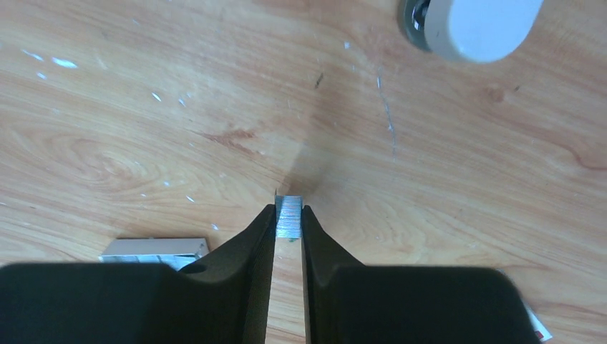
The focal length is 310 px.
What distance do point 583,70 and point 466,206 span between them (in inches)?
2.83

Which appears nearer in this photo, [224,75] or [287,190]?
[224,75]

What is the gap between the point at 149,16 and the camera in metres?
0.116

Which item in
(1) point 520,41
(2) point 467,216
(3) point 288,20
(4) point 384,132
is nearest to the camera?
(1) point 520,41

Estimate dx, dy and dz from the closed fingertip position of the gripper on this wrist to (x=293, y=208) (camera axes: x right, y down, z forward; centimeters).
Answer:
(0.2, -0.1, 0.1)

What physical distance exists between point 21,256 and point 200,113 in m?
0.162

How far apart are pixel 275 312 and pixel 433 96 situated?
16.5cm

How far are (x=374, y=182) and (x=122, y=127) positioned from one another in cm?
12.1

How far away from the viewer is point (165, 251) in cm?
16.8

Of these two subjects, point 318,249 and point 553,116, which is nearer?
point 318,249

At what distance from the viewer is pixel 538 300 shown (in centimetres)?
18.9

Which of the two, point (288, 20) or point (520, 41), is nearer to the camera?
point (520, 41)

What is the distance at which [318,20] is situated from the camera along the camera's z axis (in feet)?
0.373

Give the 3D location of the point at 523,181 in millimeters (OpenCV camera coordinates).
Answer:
(106, 5, 146)

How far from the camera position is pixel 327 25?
0.115 m

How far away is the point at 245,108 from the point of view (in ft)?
0.437

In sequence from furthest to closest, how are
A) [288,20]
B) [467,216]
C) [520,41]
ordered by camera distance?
[467,216], [288,20], [520,41]

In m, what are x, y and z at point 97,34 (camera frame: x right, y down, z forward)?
(-0.080, -0.053, 0.120)

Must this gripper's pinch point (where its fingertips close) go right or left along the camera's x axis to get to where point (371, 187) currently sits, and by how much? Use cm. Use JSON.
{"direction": "right", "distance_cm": 4.1}

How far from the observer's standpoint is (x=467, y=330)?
3.0cm

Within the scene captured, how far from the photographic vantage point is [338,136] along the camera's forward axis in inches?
5.43

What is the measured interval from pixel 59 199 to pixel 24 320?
170 mm

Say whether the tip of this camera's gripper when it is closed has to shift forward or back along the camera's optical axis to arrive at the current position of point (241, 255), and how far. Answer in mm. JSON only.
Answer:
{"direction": "back", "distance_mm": 65}

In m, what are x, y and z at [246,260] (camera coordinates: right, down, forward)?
(-0.014, 0.024, 0.081)

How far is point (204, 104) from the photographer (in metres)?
0.133

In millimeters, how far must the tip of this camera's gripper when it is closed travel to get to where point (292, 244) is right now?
33

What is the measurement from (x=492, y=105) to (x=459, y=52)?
0.205 feet
